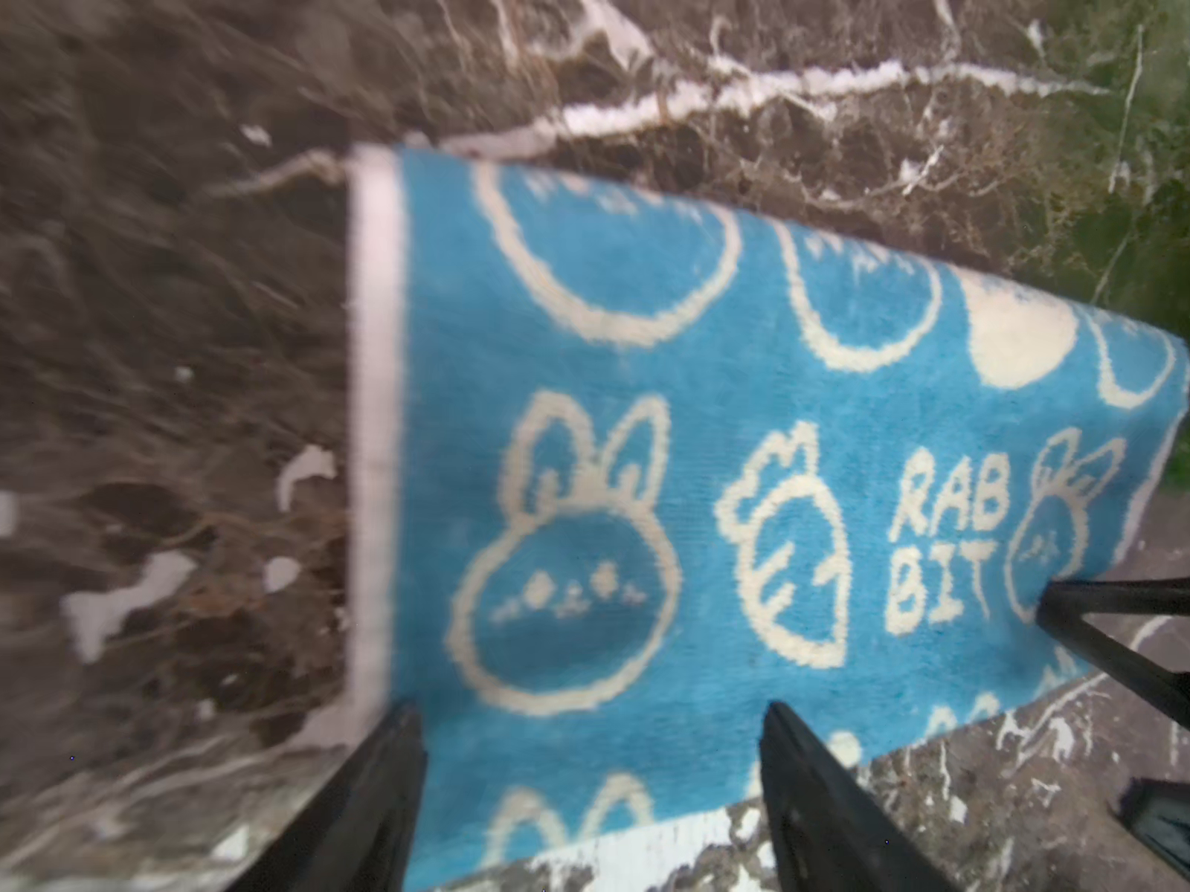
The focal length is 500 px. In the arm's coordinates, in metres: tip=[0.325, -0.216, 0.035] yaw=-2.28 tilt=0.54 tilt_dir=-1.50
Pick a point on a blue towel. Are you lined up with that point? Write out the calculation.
Blue towel: pixel (742, 456)
Going straight down, the gripper lands at: (550, 684)
Offset right in the image ~ 0.047 m
Offset up in the image ~ 0.045 m
Image right, in the arm's axes = (cos(yaw), sin(yaw)) = (cos(-2.28), sin(-2.28)) = (-0.651, -0.759)
Image up, in the arm's axes = (-sin(yaw), cos(yaw)) = (0.759, -0.651)
Move = offset right * image right + offset up * image up = 0.047 * (-0.651, -0.759) + 0.045 * (0.759, -0.651) = (0.004, -0.065) m
Target = tip + move = (0.325, -0.216) + (0.004, -0.065) = (0.329, -0.281) m
Distance to move = sqrt(0.004**2 + (-0.065)**2) = 0.065 m
Lined up (within 0.02 m)? 0.065 >= 0.02, so no
